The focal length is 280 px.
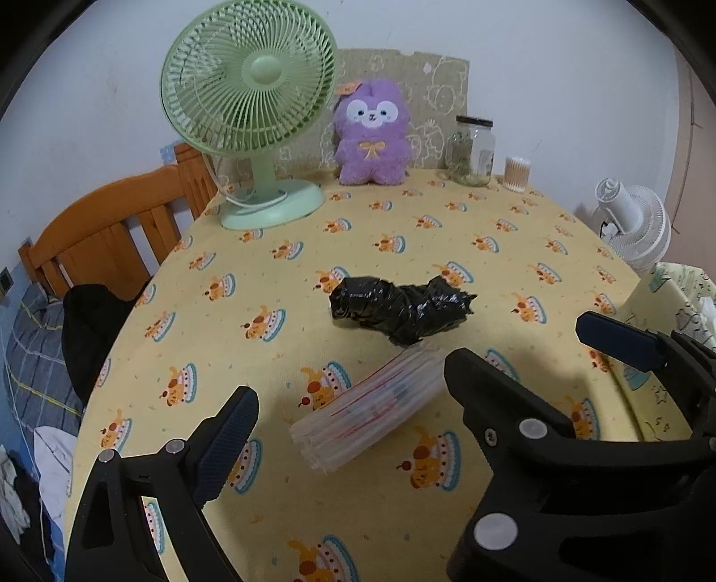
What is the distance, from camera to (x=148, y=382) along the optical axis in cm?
17.6

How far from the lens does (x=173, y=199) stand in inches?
19.01

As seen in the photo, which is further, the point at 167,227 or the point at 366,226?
the point at 167,227

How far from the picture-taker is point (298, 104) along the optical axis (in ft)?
0.84

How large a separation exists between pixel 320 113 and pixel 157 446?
397 millimetres

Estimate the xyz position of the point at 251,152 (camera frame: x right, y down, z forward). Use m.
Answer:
(-0.132, -0.194, 0.273)

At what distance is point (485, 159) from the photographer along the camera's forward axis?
430mm

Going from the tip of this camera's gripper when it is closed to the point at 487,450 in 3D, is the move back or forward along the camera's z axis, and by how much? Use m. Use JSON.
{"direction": "back", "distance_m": 0.068}

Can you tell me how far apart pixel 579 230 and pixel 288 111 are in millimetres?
486

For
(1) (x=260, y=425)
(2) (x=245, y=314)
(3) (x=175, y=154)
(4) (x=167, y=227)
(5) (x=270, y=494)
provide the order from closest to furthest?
1. (5) (x=270, y=494)
2. (1) (x=260, y=425)
3. (2) (x=245, y=314)
4. (3) (x=175, y=154)
5. (4) (x=167, y=227)

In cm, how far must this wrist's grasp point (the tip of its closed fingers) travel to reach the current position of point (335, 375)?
5.8

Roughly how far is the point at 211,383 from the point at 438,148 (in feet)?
2.01

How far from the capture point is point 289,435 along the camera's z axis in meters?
0.15

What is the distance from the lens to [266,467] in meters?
0.14

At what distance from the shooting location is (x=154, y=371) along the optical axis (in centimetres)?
18.4

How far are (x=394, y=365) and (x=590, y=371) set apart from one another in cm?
17.2

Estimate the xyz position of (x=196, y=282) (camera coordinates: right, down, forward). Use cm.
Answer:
(-18.7, -3.5, 27.2)

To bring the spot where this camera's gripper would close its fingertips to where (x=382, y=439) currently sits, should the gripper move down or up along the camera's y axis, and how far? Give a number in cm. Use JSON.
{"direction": "down", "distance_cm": 4.0}

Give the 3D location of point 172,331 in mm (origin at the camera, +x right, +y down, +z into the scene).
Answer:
(-179, 17, 218)

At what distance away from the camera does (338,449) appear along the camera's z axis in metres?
0.14

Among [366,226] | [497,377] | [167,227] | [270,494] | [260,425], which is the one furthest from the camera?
[167,227]

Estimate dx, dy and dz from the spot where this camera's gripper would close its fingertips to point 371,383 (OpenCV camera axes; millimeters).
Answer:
(7, 7, 33)

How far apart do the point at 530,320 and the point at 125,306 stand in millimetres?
900

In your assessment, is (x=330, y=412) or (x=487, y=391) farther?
(x=330, y=412)

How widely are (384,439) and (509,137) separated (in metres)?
0.70

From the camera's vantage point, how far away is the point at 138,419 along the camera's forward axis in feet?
0.49

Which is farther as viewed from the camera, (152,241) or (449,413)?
(152,241)
